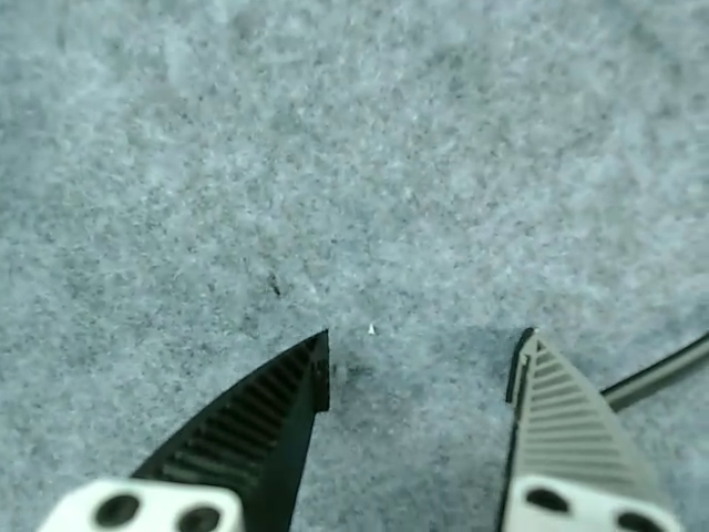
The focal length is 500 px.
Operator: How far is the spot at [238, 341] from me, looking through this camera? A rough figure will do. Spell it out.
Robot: fifteen centimetres
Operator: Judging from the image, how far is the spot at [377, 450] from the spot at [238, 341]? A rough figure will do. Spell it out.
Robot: five centimetres
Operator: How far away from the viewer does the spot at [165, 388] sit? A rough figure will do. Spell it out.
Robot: fifteen centimetres
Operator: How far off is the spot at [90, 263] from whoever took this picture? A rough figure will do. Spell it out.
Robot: fifteen centimetres
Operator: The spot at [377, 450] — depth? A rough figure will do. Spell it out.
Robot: fifteen centimetres
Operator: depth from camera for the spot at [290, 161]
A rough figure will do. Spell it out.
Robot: fourteen centimetres
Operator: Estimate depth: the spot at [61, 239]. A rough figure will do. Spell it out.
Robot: fifteen centimetres
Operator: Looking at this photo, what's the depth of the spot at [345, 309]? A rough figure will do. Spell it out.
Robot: fourteen centimetres
